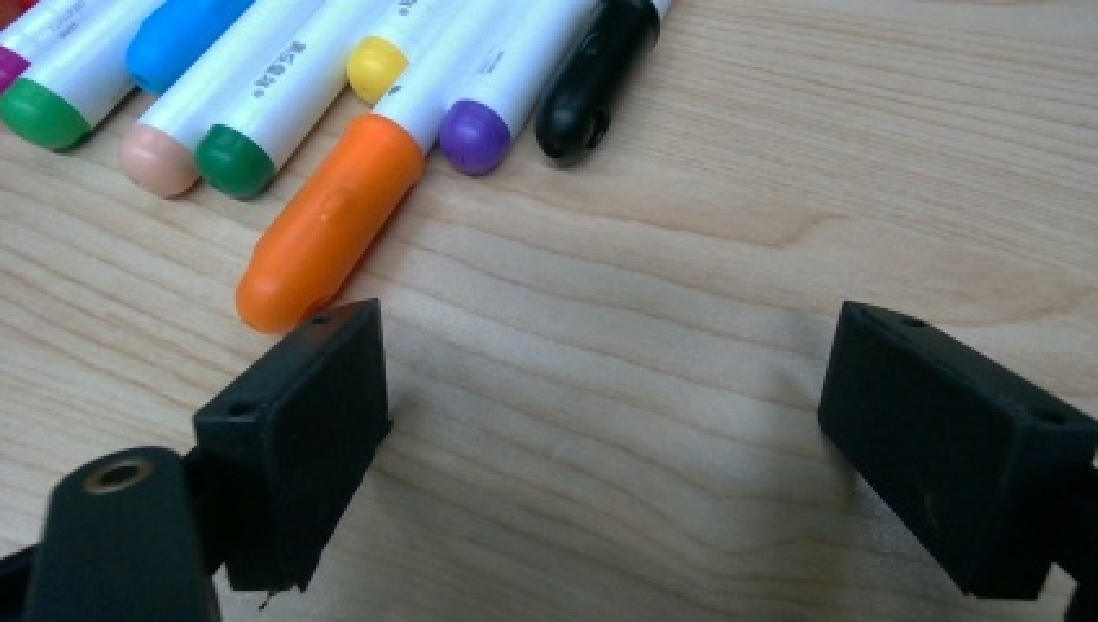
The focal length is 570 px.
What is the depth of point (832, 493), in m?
0.097
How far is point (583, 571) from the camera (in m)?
0.091
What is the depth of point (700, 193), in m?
0.126
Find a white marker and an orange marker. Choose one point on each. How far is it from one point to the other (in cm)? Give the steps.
White marker: pixel (498, 94), depth ~ 12.2 cm
Orange marker: pixel (314, 242), depth ~ 10.4 cm
Offset in the image plane ~ 4.7 cm
Depth offset = 12.2 - 10.4 = 1.8 cm
Straight-line distance = sqrt(offset in the image plane**2 + depth offset**2) = sqrt(4.7**2 + 1.8**2) = 5.0 cm
